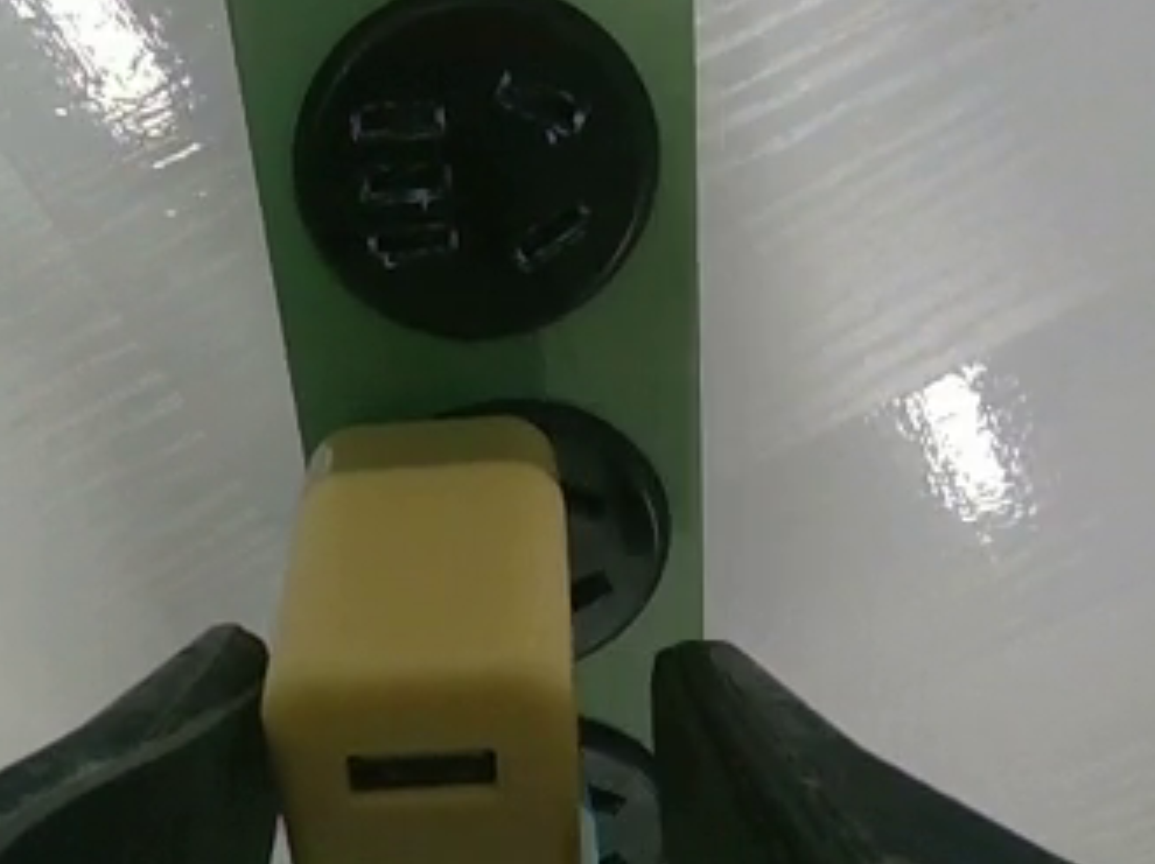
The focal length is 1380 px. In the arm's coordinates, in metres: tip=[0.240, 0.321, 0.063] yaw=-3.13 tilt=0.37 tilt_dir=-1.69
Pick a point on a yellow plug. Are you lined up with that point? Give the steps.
Yellow plug: at (418, 711)
Going straight down, the gripper lands at: (468, 647)
Error right in the picture: about -0.006 m
Error up in the picture: about 0.016 m, ignoring height (the point only appears below the landing spot because of the viewpoint)
Picture right, in the arm's axes = (cos(yaw), sin(yaw)) = (cos(-3.13), sin(-3.13)) = (-1.000, -0.012)
Picture up, in the arm's axes = (-sin(yaw), cos(yaw)) = (0.012, -1.000)
Move = error right * picture right + error up * picture up = -0.006 * (-1.000, -0.012) + 0.016 * (0.012, -1.000) = (0.006, -0.016) m
Target = tip + move = (0.240, 0.321) + (0.006, -0.016) = (0.246, 0.305) m
Distance to move = sqrt(0.006^2 + (-0.016)^2) = 0.017 m
Lined up (within 0.02 m)? 0.017 < 0.02, so yes
